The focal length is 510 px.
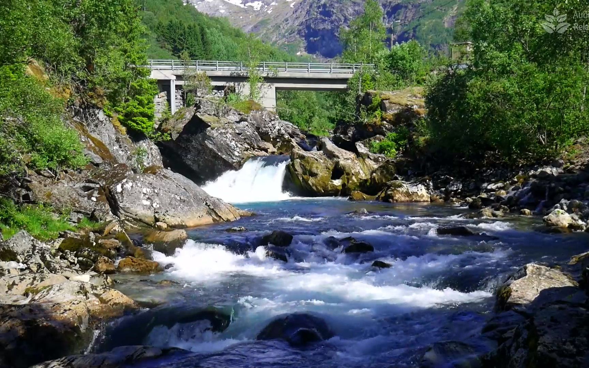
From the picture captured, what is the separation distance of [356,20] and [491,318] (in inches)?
2387

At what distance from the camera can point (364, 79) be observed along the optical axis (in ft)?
165

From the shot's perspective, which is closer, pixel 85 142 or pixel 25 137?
pixel 25 137

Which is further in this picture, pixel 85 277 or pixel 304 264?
pixel 304 264

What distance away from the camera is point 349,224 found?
65.9ft

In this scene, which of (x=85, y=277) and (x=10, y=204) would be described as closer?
(x=85, y=277)

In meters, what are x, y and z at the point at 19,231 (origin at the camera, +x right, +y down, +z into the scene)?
(-7.38, 1.28, 13.61)

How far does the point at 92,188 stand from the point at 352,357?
14.9 m

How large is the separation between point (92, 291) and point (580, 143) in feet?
78.1

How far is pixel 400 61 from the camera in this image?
54906 mm

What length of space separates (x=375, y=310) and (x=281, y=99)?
59180 mm

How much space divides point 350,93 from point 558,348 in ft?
146

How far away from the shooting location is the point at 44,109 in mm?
16688

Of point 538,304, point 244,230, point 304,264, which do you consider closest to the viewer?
point 538,304

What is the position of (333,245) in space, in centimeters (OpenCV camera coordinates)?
(124, 197, 1612)

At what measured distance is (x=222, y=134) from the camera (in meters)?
36.8

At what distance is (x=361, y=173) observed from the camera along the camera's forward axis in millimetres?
31266

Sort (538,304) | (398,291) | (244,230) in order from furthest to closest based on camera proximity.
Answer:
(244,230) > (398,291) > (538,304)

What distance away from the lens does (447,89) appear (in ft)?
102

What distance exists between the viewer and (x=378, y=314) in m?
10.6

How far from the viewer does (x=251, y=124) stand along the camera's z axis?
4072 centimetres

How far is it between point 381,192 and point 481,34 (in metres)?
14.1

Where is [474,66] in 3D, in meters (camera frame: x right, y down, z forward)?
(10.94, -7.12, 30.77)
